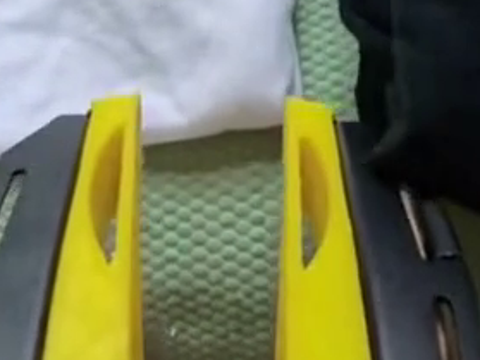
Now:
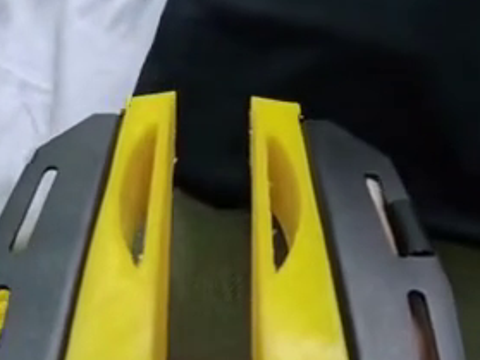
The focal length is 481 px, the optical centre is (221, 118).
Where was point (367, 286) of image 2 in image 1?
moved
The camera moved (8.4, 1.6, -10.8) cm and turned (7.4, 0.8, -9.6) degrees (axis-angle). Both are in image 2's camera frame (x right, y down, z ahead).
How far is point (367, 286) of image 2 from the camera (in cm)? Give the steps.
Same point in image 1: it moved, so can't triangulate
Depth ≈ 7.3 cm
